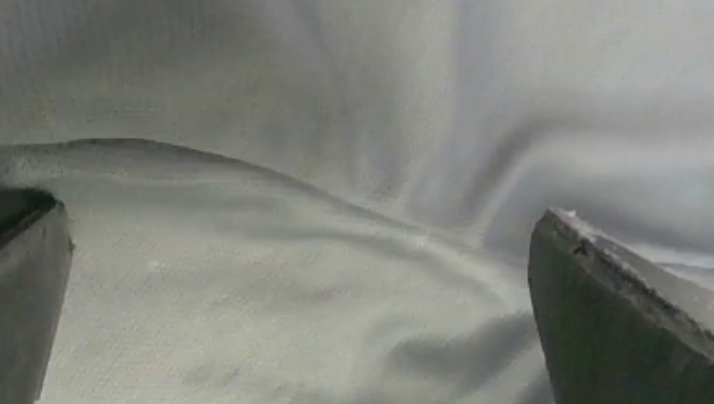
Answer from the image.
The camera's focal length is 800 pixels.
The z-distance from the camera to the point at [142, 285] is 17 cm.
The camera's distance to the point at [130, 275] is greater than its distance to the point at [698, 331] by 7 cm.
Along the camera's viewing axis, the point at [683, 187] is 28 cm out.
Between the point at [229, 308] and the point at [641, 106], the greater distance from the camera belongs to the point at [641, 106].
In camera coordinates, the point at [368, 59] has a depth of 17 cm.
